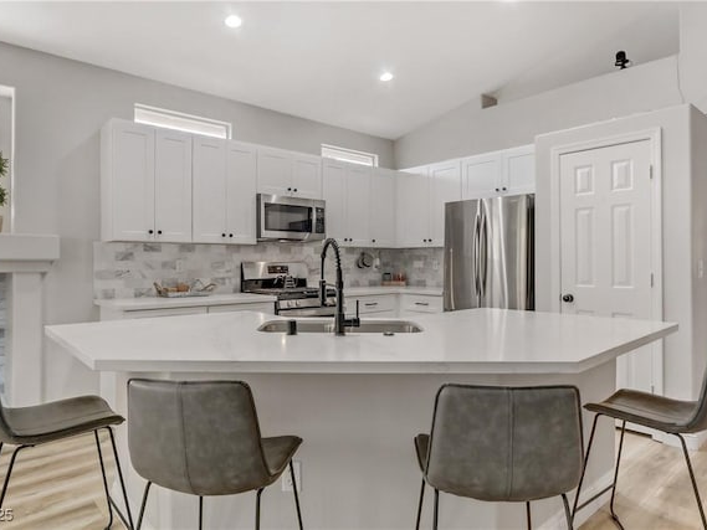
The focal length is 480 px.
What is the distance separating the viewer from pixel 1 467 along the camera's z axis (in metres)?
2.66

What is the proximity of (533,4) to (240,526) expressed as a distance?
4050 millimetres

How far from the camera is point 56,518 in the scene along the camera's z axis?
2179mm

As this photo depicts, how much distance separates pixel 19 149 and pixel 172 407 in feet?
10.1

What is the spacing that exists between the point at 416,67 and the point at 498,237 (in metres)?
1.77

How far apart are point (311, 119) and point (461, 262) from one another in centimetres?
222

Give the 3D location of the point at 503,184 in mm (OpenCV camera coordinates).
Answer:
(1431, -770, 4581)

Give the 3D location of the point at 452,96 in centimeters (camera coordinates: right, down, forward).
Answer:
(106, -180, 510)

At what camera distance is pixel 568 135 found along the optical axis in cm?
364

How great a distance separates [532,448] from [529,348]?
0.47 meters

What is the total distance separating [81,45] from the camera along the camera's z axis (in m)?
3.41

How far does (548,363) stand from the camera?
1446 mm

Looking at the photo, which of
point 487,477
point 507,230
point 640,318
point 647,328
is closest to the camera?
point 487,477

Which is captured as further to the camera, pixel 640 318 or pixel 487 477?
pixel 640 318

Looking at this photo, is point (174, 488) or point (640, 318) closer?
point (174, 488)

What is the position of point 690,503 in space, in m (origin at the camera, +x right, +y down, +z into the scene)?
(1.67, 1.19, 2.42)

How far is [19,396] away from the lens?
10.8 feet

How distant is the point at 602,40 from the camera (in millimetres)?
4317

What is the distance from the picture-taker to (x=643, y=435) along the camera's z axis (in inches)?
131

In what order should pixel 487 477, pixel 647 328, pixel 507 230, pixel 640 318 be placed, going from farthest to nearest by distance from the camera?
pixel 507 230, pixel 640 318, pixel 647 328, pixel 487 477

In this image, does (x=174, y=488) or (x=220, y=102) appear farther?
(x=220, y=102)

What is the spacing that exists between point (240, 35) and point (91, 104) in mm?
1289

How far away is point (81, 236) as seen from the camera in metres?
3.61
